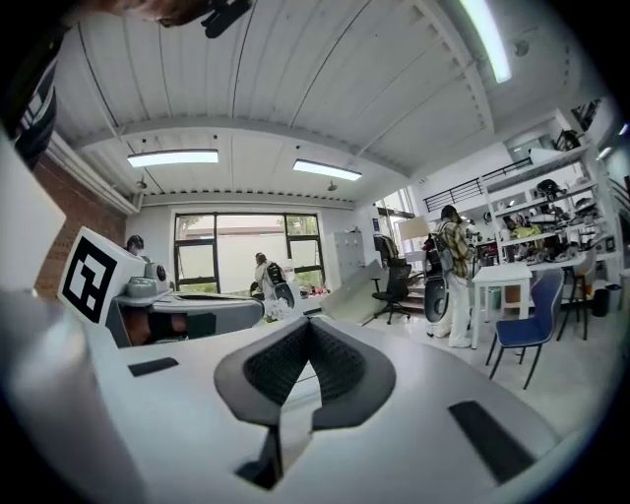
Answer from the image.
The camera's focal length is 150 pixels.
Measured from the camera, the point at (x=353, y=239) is 377.1 centimetres away.
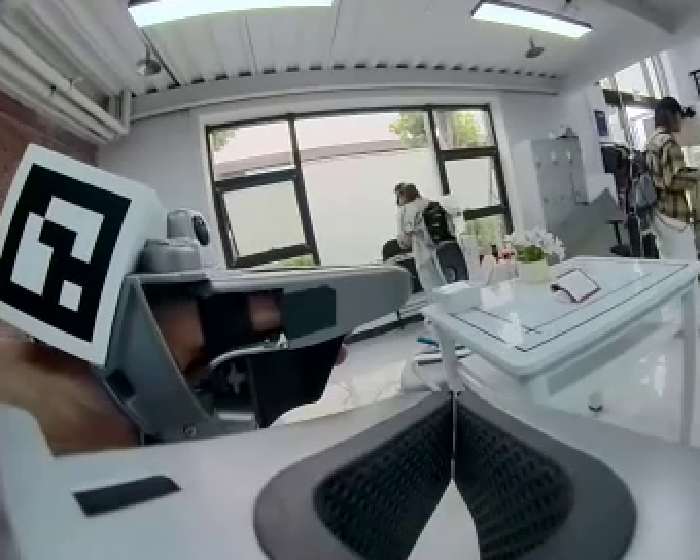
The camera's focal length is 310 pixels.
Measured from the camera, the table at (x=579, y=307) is 65.9 centimetres away.
